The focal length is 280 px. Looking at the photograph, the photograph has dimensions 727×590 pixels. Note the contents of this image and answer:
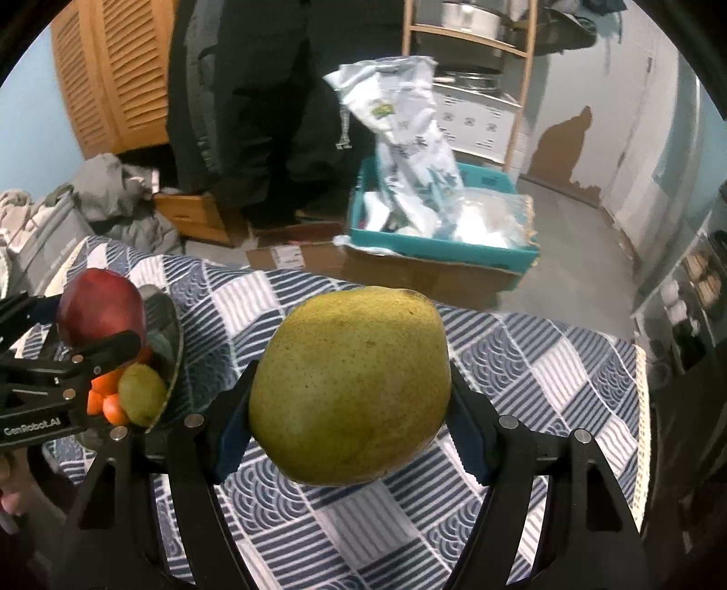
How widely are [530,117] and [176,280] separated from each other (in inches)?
43.52

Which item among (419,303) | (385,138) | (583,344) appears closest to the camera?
(419,303)

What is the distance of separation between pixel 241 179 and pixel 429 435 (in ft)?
1.849

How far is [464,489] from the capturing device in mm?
219

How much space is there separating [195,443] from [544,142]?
1696 mm

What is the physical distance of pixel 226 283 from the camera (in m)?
0.337

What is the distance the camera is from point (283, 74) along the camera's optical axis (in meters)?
0.371

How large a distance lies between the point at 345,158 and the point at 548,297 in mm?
814

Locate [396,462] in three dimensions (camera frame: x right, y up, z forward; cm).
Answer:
(1.5, -5.7, 8.1)

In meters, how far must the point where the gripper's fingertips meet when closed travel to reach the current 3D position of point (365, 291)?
0.044

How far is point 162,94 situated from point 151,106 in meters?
0.067

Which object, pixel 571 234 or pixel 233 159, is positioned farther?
pixel 571 234

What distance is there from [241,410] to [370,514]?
8.66 inches

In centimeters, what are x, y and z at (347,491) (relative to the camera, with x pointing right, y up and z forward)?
(-0.4, -19.2, 22.2)

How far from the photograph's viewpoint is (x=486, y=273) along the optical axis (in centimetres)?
47.3

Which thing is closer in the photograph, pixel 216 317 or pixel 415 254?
pixel 216 317

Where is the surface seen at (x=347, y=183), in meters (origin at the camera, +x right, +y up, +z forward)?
(-0.008, 0.239, 0.574)

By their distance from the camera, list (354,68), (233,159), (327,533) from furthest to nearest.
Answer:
(233,159), (354,68), (327,533)

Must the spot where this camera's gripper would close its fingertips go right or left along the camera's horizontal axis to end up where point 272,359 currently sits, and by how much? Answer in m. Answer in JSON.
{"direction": "left", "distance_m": 0.028}

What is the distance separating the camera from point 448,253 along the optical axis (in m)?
0.450

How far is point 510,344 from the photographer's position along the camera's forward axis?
295mm

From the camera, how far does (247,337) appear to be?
0.973ft

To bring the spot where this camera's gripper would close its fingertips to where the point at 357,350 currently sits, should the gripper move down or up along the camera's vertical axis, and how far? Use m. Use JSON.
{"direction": "up", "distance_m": 0.019}

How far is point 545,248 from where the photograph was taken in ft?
3.140

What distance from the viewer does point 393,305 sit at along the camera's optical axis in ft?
0.322

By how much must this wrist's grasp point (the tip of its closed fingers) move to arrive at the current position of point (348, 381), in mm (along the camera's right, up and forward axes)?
(-2, 11, -50)
